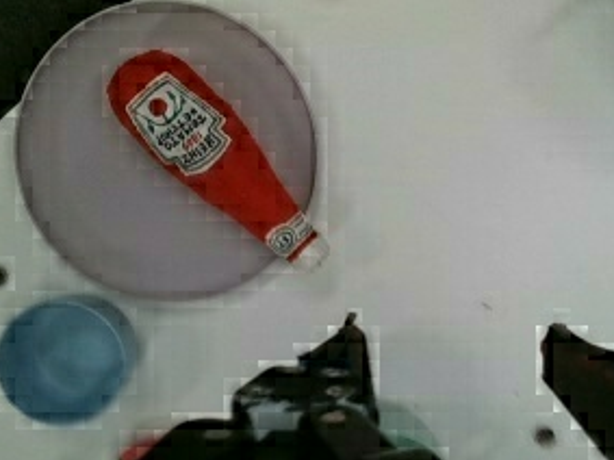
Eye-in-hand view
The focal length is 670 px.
Where in the image can you see the red ketchup? Answer: (211, 157)
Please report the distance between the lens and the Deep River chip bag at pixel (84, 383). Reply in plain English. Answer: The camera can't see the Deep River chip bag from here.
How far is the spot at (428, 435) from me, looking through this camera? Reply in plain English. Answer: Roughly 0.549 m from the viewpoint.
What is the distance between the camera and the white table at pixel (510, 174)? Reply in plain English. Answer: Depth: 0.549 m.
